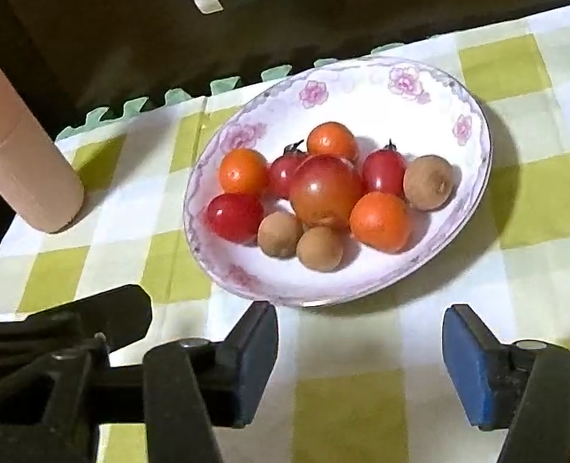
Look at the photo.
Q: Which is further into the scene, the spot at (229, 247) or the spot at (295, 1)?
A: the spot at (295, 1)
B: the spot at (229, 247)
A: A: the spot at (295, 1)
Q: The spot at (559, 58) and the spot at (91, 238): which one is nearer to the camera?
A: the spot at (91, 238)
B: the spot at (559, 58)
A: B: the spot at (559, 58)
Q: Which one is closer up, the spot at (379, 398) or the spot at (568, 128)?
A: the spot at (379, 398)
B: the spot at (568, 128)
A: A: the spot at (379, 398)
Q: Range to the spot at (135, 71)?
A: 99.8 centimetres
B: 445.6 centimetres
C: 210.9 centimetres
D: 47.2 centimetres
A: D: 47.2 centimetres
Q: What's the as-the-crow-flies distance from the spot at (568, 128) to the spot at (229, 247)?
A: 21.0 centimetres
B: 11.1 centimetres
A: A: 21.0 centimetres
